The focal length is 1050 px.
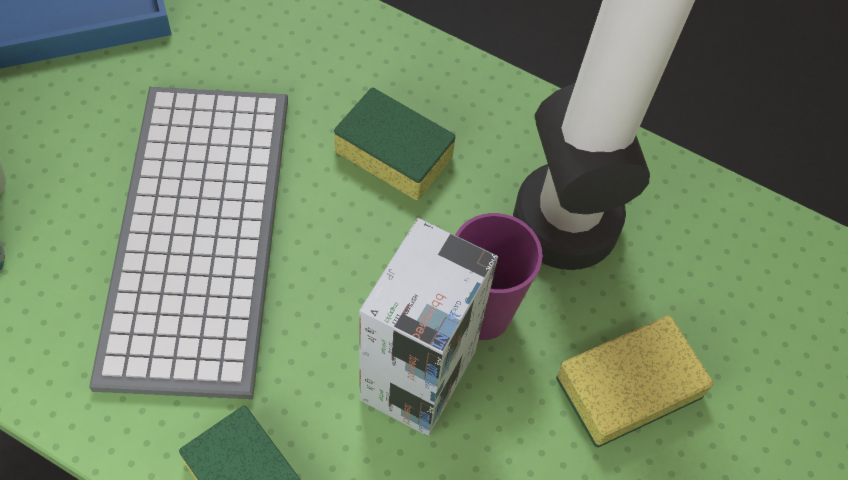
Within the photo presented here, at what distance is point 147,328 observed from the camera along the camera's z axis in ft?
2.826

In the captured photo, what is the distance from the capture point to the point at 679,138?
6.130 ft

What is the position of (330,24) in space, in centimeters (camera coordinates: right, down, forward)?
(-9.4, -21.6, 105.1)

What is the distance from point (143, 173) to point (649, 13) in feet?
1.586

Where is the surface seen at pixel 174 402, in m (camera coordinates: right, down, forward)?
(-0.202, 0.132, 0.849)

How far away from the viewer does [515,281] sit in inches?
34.25

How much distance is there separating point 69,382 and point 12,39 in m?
0.368

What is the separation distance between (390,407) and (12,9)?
0.561 m

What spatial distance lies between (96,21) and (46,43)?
6.1 centimetres

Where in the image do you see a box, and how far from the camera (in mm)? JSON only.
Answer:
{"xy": [423, 324], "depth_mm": 706}

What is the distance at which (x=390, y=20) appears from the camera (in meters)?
1.057

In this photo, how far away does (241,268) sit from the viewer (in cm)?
89.3

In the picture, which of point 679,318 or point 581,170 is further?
point 679,318

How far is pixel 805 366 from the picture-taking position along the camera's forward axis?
894 millimetres

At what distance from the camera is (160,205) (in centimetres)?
91.9

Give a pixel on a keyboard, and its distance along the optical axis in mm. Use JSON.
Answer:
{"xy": [194, 247], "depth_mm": 900}

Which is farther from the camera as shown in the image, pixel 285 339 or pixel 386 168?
pixel 386 168

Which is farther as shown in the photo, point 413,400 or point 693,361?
point 693,361

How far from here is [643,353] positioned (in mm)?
856
